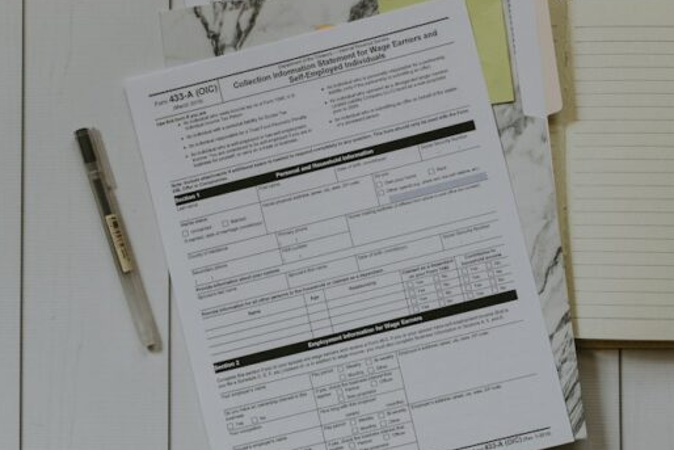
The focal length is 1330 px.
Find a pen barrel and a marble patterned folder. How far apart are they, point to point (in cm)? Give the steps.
Pen barrel: at (117, 239), depth ≈ 81.8 cm
Marble patterned folder: at (512, 118), depth ≈ 80.5 cm
Offset across the image ≈ 25.3 cm
Depth offset = 81.8 - 80.5 = 1.3 cm
Straight-line distance = √(offset across the image² + depth offset²) = √(25.3² + 1.3²) = 25.3 cm
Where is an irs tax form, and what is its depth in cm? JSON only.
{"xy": [346, 260], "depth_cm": 81.2}
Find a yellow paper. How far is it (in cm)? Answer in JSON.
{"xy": [480, 28], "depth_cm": 80.6}
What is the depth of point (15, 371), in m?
0.828
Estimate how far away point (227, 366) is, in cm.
81.6
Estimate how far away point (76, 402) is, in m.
0.828
